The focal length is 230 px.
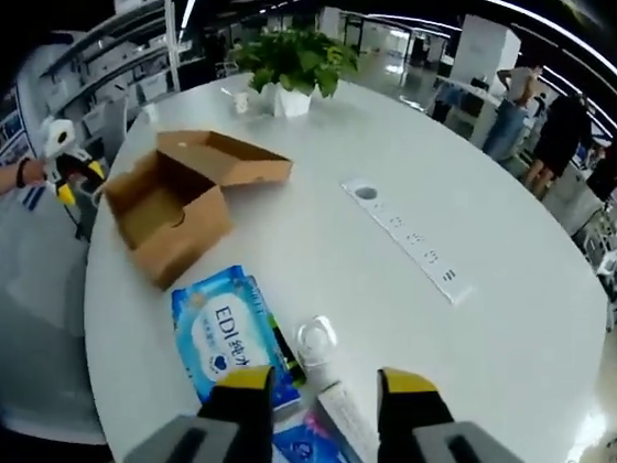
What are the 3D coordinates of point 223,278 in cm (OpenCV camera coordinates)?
(-10.5, 5.5, 26.7)

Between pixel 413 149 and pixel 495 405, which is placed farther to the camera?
pixel 413 149

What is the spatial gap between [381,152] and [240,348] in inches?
20.62

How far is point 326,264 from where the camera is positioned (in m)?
0.33

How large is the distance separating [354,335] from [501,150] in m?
2.70

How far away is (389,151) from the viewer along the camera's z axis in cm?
54.6

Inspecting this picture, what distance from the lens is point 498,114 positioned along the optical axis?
1.62 metres

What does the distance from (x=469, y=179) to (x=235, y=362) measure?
0.64 m

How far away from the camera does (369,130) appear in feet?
2.06

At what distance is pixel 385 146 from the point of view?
565 millimetres

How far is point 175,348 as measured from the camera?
23.9 cm

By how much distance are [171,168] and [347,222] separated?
37.8 centimetres

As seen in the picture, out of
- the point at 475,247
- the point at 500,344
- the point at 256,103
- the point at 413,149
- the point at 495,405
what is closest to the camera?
the point at 495,405

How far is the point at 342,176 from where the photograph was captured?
1.515 feet

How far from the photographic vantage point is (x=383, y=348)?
242 millimetres

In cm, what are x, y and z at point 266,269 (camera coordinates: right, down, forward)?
(-6.0, 5.3, 32.0)

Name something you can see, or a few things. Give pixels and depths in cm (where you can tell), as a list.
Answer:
- blue soft pack (227, 338): 22.0 cm
- white tube (336, 401): 15.8 cm
- plant (293, 60)
- box (172, 214): 39.7 cm
- socket strip (409, 239): 35.4 cm

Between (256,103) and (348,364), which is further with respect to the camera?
(256,103)
